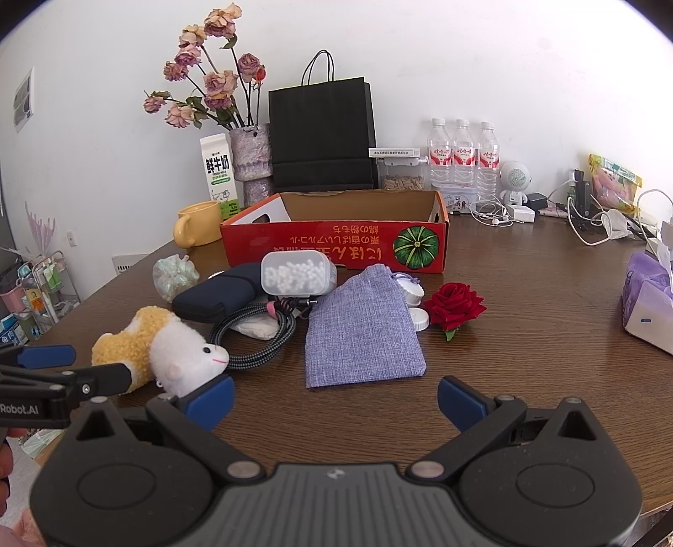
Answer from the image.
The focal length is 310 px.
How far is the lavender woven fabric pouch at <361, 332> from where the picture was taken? 27 cm.
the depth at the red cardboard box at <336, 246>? 41 cm.
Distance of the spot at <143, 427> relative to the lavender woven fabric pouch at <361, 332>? 21 cm.
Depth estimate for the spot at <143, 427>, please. 7 cm.
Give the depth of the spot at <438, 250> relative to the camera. 38 cm.
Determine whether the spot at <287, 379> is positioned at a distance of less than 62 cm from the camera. Yes.
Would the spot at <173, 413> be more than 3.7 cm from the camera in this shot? Yes.
